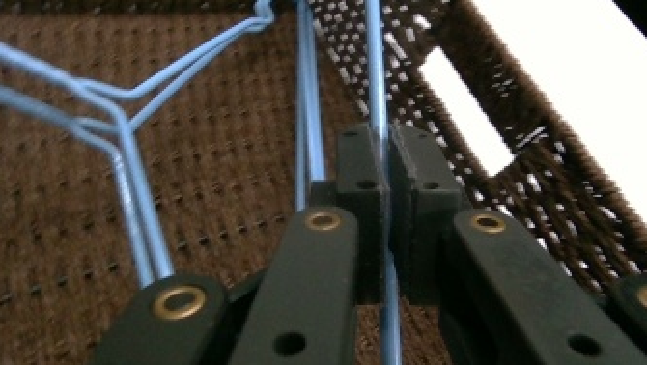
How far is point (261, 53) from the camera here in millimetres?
311

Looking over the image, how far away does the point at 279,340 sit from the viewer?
0.054 metres

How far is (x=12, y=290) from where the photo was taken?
0.188 m

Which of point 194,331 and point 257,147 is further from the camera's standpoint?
point 257,147

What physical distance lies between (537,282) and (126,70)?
27.0 centimetres

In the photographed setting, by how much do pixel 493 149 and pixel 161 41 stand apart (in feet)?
0.858

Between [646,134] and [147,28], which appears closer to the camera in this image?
[147,28]

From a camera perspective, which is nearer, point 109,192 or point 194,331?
point 194,331

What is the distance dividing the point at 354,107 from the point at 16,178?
203mm

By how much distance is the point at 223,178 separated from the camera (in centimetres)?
24.5

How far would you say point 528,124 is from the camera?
18.7 centimetres

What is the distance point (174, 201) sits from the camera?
0.755 ft

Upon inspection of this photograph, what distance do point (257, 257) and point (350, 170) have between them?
143 mm

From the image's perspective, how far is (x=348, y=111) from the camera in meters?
0.306

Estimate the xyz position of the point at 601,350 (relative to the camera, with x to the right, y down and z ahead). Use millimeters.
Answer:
(35, 21, 49)

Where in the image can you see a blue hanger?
(377, 55)

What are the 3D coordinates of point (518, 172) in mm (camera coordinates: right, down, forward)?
(95, -5, 196)

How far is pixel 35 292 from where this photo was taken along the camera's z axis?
0.191 metres
